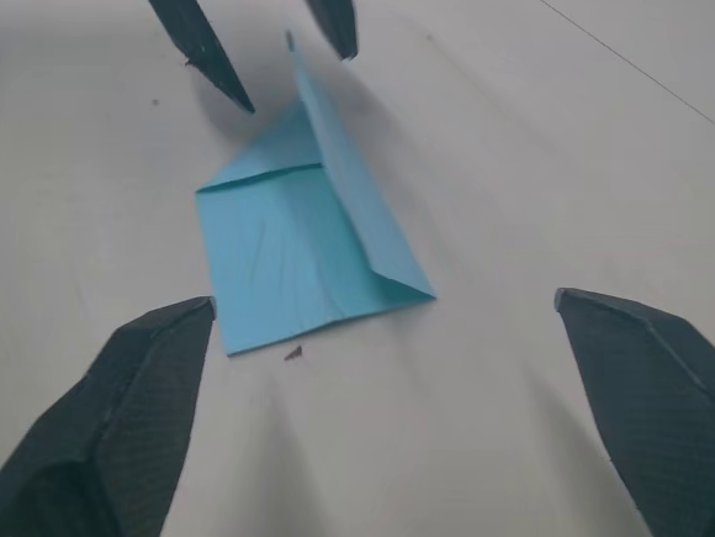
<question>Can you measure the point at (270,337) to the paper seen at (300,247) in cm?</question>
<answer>My estimate is 3.6 cm.</answer>
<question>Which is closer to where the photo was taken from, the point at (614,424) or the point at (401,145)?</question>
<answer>The closer one is the point at (614,424).</answer>
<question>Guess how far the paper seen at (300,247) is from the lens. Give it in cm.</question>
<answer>The paper seen at (300,247) sits about 17.0 cm away.</answer>
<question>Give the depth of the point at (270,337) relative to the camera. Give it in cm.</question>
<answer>14.8 cm from the camera.</answer>
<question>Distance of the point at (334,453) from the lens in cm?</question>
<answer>Roughly 13.0 cm from the viewpoint.</answer>
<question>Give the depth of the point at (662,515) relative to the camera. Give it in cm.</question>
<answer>It's roughly 7.1 cm from the lens.</answer>
